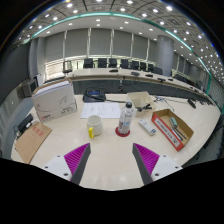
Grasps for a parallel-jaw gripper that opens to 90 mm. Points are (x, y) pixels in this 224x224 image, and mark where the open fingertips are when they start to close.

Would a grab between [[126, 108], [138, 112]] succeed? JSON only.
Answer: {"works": false, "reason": "finger_hits_object"}

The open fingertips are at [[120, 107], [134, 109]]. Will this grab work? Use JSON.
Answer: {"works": true}

